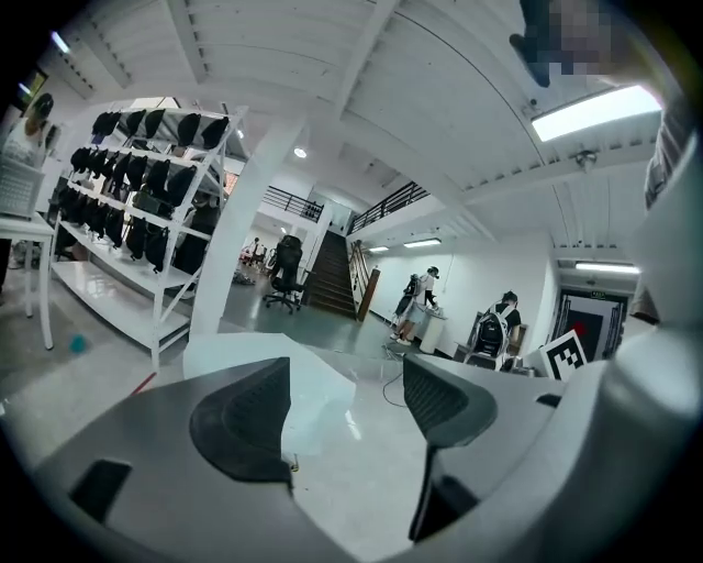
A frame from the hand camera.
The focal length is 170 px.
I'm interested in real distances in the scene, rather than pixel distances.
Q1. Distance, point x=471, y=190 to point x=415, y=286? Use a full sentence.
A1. The vector from point x=471, y=190 to point x=415, y=286 has a length of 1.80 meters.

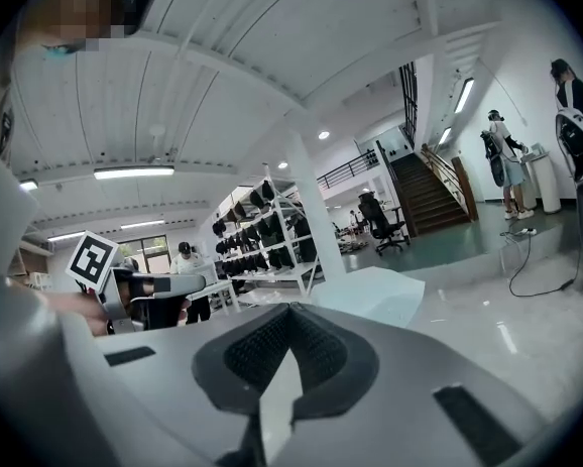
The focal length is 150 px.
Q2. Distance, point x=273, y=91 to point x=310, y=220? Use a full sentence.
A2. The vector from point x=273, y=91 to point x=310, y=220 has a length of 1.69 meters.

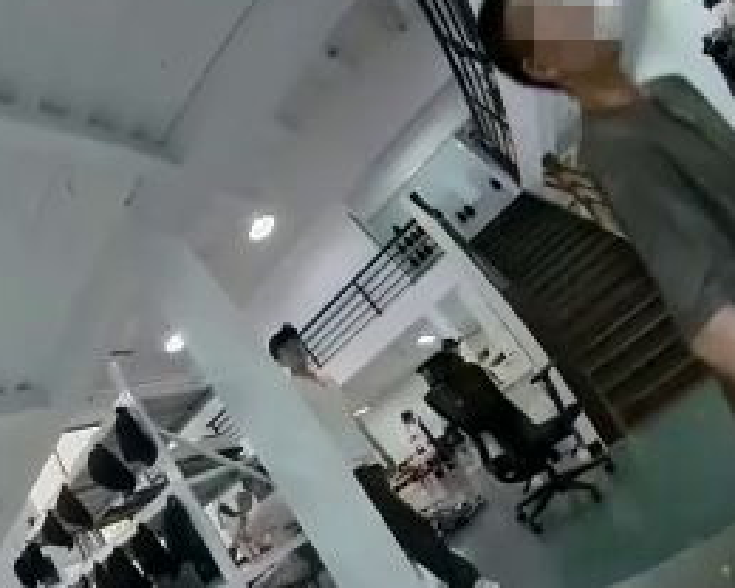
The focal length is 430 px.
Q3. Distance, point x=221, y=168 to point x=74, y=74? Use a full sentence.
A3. The vector from point x=221, y=168 to point x=74, y=74 has a length of 0.78 meters.

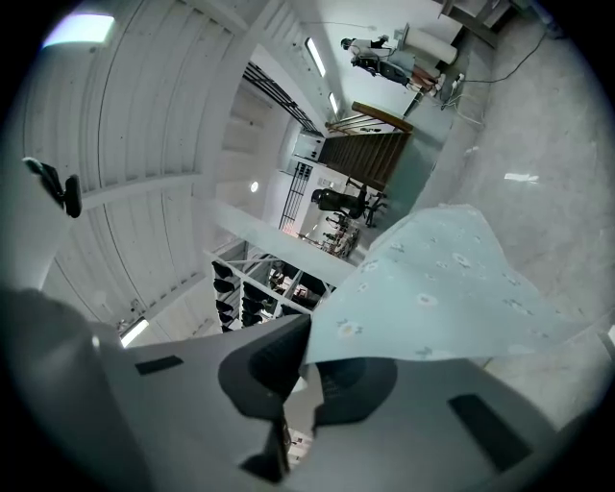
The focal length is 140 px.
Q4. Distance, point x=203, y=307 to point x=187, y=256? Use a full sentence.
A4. The vector from point x=203, y=307 to point x=187, y=256 has a length of 1.81 meters.

